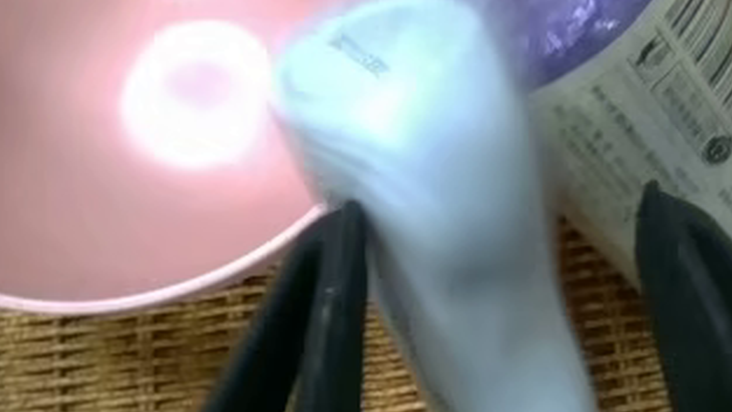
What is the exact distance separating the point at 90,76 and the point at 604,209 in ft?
0.557

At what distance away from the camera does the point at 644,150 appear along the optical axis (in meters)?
0.147

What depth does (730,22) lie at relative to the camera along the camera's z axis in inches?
5.62

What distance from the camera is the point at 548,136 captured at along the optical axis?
0.148 m

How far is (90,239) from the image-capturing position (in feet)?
0.695

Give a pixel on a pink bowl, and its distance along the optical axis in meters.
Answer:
(57, 40), 0.248 meters

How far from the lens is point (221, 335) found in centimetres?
23.2

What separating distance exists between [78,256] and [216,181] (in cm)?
5.0

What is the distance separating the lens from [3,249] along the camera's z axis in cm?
19.2

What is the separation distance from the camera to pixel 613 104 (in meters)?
0.141

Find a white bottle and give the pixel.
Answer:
[454,230]

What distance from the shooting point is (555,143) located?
0.149 meters

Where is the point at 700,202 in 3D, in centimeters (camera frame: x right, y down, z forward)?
(7.1, -0.1, 15.5)

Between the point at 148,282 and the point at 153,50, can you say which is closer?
the point at 148,282

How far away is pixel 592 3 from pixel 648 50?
14 millimetres

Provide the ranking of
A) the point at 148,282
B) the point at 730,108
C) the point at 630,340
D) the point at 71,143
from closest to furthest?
the point at 730,108 < the point at 148,282 < the point at 630,340 < the point at 71,143

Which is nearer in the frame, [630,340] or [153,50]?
[630,340]

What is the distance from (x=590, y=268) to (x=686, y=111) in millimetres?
93

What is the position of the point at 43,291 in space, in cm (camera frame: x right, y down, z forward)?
(-7.0, 1.9, 17.2)
